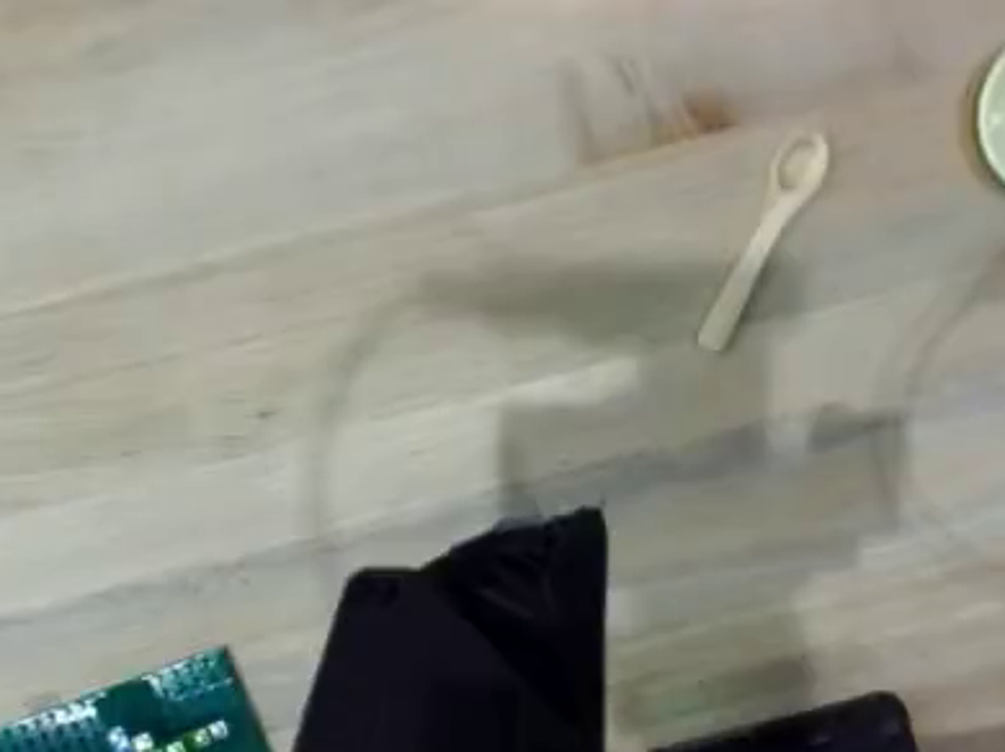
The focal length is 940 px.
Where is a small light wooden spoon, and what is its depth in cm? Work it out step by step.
Position in the image: (802, 158)
Edges: (710, 348), (817, 134)
Size in the image = √((817 − 710)² + (348 − 134)²) = 239 px
Real size ≈ 11.1 cm
Depth = focal length × real size / size in the image = 940 × 11.1 / 239 = 43.7 cm
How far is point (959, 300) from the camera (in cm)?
45.2
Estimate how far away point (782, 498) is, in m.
0.463
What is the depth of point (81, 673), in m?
0.466
